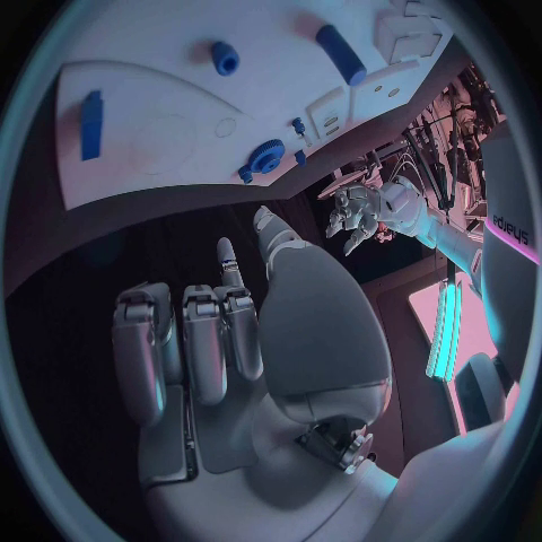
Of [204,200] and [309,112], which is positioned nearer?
[309,112]

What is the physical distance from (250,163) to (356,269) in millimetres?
2698

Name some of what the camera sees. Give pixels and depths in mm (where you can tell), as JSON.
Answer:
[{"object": "board", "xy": [171, 148], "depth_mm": 107}, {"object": "cylinder", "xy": [340, 54]}]

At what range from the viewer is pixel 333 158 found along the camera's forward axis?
16.43 inches

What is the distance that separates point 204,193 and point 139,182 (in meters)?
0.138

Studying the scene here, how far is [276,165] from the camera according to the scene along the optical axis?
225mm

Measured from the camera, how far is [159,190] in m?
0.154

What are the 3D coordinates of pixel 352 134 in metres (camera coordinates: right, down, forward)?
(0.207, -0.262, 0.277)

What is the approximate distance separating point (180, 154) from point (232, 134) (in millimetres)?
58

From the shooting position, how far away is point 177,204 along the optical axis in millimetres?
220

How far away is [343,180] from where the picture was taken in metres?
1.341

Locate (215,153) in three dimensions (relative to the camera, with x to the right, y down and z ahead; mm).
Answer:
(-61, -111, 153)

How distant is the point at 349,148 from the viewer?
0.373 m

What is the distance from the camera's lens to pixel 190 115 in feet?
0.290

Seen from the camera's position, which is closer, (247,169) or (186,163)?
(186,163)

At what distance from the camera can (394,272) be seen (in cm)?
215.9

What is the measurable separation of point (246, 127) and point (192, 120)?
0.066 metres
